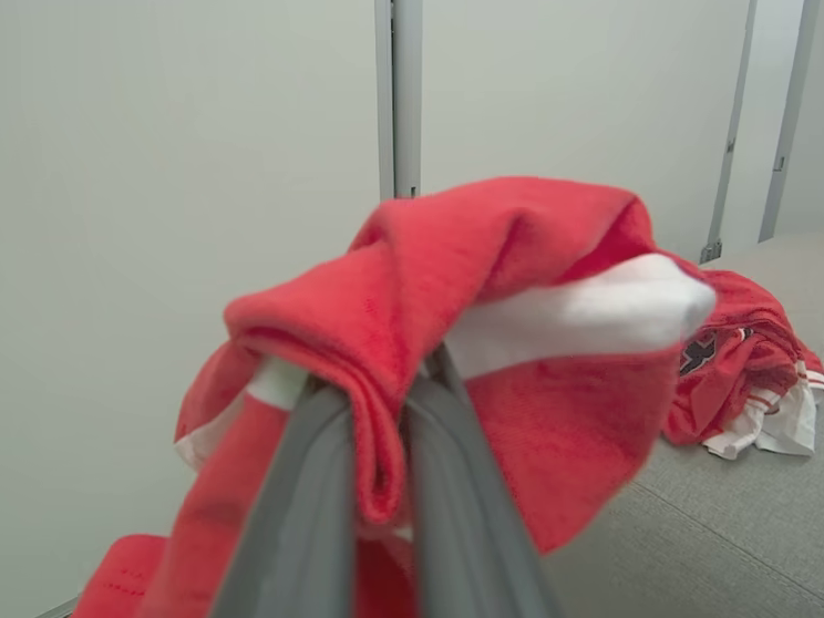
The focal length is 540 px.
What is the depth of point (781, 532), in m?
0.388
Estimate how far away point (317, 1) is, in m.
0.657
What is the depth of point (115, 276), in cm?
59.8
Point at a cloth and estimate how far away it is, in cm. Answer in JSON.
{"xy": [753, 384], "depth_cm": 44.7}
